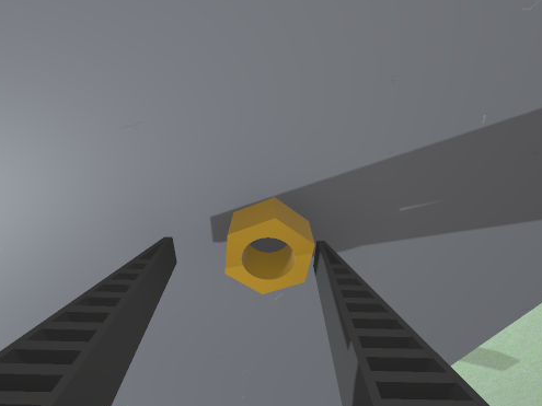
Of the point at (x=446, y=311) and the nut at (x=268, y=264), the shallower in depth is the nut at (x=268, y=264).
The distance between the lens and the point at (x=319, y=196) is 12 cm.
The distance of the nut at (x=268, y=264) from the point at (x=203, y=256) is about 4 cm.
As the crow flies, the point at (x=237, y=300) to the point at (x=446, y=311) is 13 cm.
